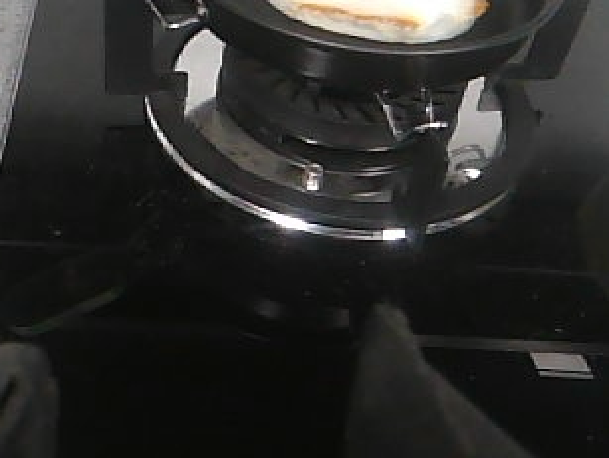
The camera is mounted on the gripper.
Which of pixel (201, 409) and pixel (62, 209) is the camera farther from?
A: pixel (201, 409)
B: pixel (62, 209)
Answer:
B
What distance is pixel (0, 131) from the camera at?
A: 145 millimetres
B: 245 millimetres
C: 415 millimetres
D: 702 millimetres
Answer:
C
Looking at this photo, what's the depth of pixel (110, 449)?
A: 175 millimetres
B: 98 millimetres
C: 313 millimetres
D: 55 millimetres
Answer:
C
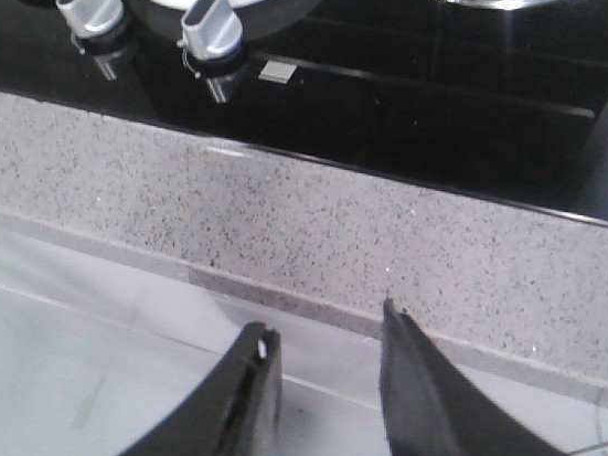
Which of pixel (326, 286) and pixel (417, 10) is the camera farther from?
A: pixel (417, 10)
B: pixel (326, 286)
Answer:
A
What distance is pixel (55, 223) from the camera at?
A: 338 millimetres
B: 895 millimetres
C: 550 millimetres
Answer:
A
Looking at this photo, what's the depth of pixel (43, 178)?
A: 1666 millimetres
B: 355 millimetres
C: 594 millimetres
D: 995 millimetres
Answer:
B
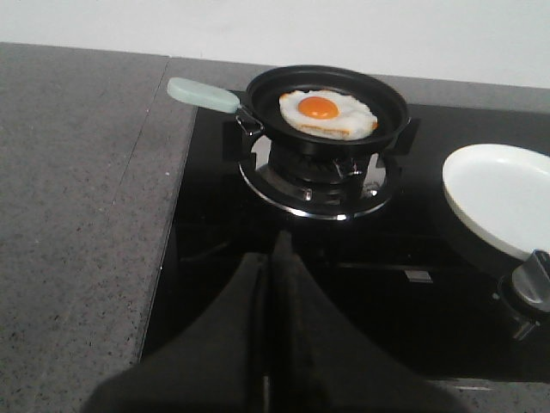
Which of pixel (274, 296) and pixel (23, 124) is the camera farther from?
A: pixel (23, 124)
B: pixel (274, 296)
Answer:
A
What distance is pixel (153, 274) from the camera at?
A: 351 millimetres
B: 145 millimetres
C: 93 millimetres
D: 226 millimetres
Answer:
A
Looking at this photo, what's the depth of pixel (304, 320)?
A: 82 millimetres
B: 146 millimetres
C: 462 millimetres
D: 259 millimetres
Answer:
A
